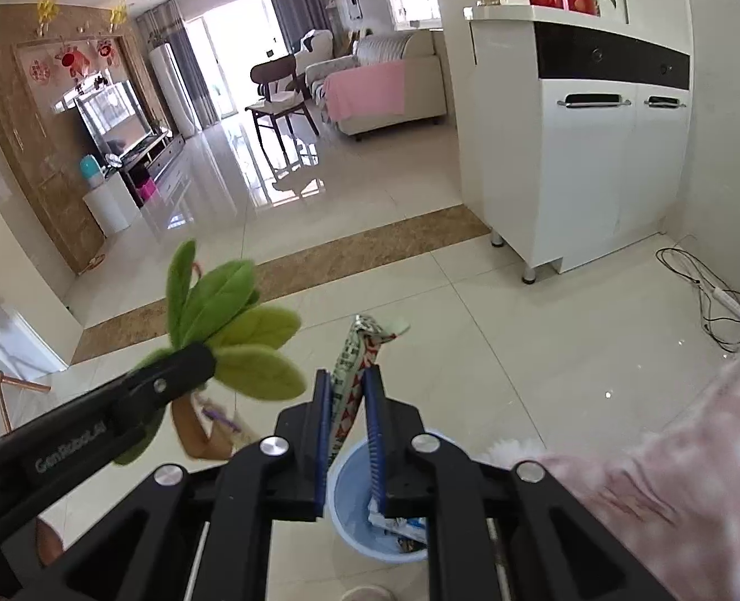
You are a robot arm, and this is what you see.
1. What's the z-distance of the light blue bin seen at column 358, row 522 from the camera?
23.5 in.
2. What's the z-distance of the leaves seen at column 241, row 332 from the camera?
6.4 in.
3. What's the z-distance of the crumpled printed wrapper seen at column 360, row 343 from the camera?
4.7 in.
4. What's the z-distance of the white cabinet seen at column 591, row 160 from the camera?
31.1 in.
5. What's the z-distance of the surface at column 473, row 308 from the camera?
42.2 in.
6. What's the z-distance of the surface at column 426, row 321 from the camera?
42.2 in.
